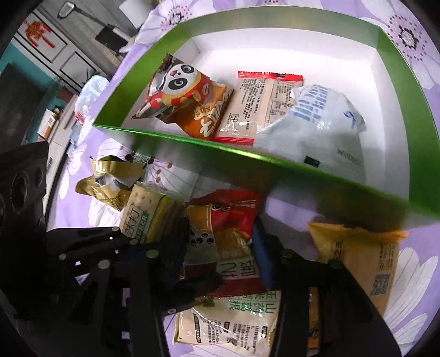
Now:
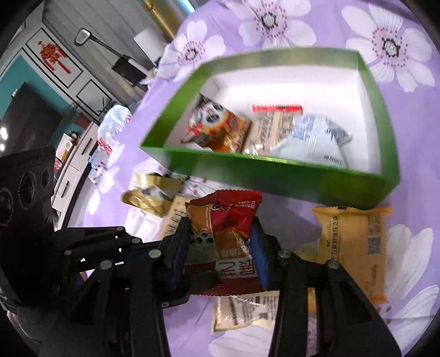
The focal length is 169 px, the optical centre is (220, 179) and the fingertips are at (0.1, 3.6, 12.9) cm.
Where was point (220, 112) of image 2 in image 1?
[189, 74]
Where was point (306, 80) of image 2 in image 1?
[312, 49]
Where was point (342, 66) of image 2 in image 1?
[357, 40]
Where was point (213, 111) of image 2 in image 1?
[180, 73]
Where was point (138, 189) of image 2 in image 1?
[92, 177]
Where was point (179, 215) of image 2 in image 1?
[135, 210]
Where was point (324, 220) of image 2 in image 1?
[323, 240]
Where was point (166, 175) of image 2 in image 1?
[128, 156]
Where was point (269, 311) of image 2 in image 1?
[239, 338]
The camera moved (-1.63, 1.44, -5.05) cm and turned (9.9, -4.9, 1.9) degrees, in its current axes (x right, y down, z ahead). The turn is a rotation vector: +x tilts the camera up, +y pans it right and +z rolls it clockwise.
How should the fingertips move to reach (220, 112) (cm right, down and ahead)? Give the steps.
In image 1: (189, 74)
Lens distortion: too large to triangulate
Depth by eye ≈ 18.2 cm
Right of the camera ≈ -0.1 cm
Down from the camera ≈ -7.7 cm
From the fingertips = (right, down, depth) - fingertips = (-0.1, -7.7, 18.2) - (0.1, 3.6, 12.9) = (-0.2, -11.3, 5.3) cm
Would closing now pinch that exact spot? no
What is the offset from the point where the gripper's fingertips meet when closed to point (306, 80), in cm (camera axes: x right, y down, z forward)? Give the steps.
In image 1: (312, 49)
Lens distortion: noticeable, but triangulation still works here
With the camera's turn undone = (312, 49) rotated by (-9.9, 4.9, -1.9) degrees = (316, 83)
Disparity in x = 316 - 306 = 10 px
Pixels from centre = 316 - 220 = 96 px
Depth = (focal length · move right - pixels from centre · move ahead) / disparity = (169 · (-1.63) - 96 · (-5.05)) / 10 = (-275.47 - (-484.8)) / 10 = 209.33 / 10 = 20.9 cm
Right of the camera ≈ 13.6 cm
Down from the camera ≈ -15.7 cm
From the fingertips = (right, down, depth) - fingertips = (13.6, -15.7, 20.9) - (0.1, 3.6, 12.9) = (13.5, -19.3, 8.0) cm
Would closing now pinch that exact spot? no
